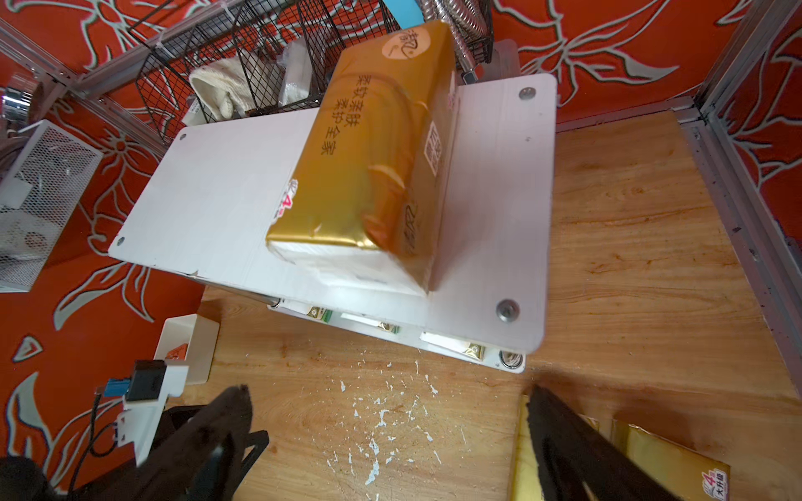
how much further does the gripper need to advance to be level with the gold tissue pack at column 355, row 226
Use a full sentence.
The remaining forward travel before the fingers are even with the gold tissue pack at column 355, row 226 is 5.9 cm.
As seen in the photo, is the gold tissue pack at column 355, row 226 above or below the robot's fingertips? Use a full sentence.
In the photo, the gold tissue pack at column 355, row 226 is above the robot's fingertips.
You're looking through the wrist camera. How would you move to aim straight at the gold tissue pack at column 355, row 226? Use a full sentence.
The horizontal and vertical correction to target the gold tissue pack at column 355, row 226 is 1.9 cm left and 3.6 cm up.
